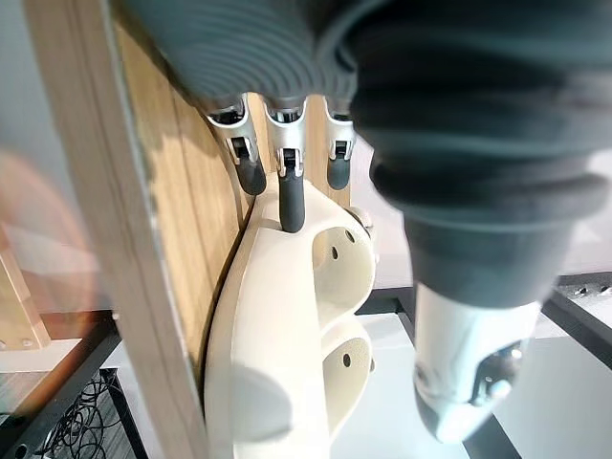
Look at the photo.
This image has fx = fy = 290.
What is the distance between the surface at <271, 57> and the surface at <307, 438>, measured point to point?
3.6in
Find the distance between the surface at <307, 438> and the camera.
2.9in
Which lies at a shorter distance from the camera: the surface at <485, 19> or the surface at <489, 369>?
The surface at <485, 19>
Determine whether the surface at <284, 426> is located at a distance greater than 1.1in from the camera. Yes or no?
Yes
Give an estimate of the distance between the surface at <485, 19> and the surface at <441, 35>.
0.2in
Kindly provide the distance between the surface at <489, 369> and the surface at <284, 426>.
2.1in
